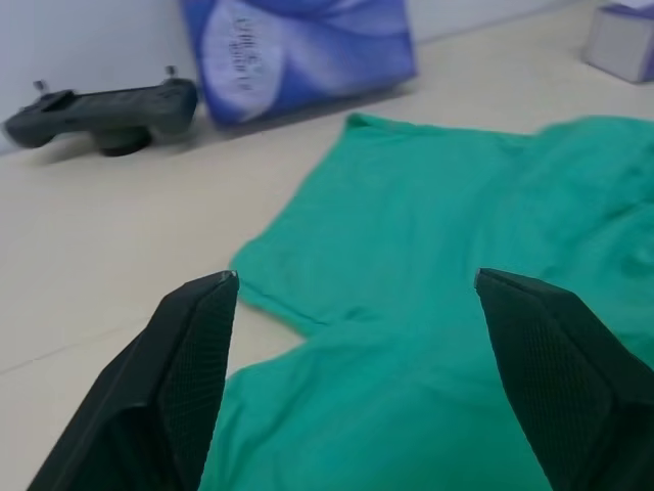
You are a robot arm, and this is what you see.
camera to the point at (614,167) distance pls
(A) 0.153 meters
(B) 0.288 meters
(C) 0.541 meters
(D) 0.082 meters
(B)
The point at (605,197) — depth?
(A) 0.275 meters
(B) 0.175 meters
(A)
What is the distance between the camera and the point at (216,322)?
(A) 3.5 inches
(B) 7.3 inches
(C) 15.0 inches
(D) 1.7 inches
(A)
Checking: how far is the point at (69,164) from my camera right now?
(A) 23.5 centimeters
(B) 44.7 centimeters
(B)
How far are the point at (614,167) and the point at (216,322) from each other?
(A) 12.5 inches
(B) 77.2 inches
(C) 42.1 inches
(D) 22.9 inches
(A)
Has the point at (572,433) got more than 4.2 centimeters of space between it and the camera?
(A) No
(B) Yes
(B)
